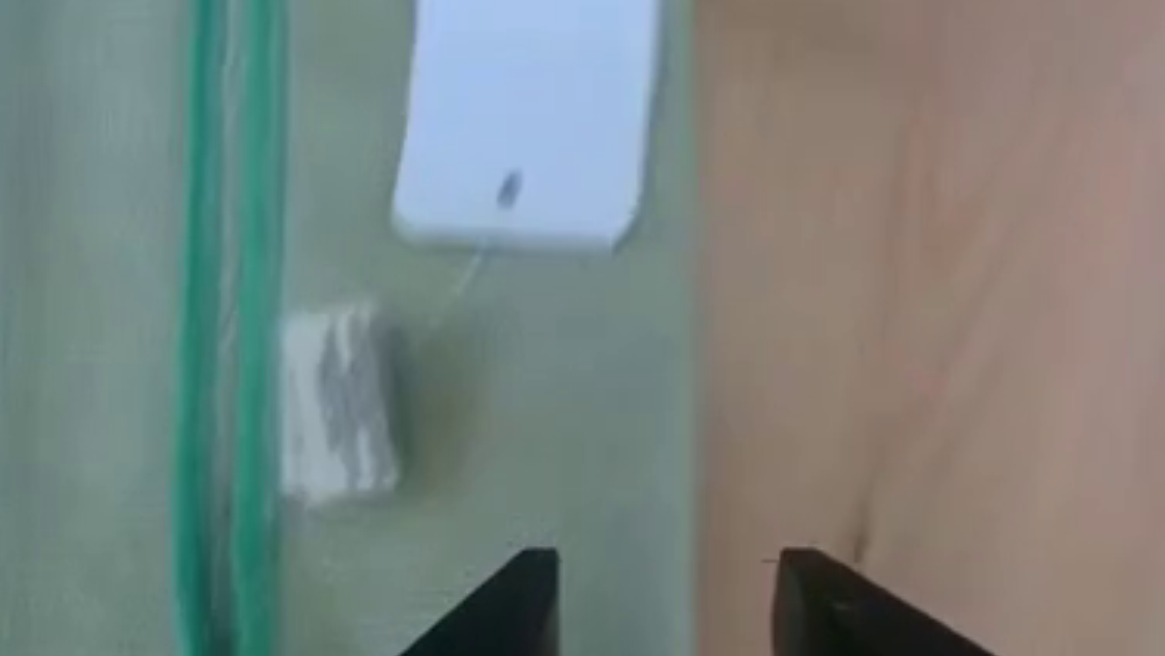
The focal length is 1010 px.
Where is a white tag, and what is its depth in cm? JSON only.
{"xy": [532, 57], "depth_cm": 14.4}
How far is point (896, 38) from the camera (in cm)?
16.3
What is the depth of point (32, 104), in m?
0.16
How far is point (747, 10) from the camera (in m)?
0.16
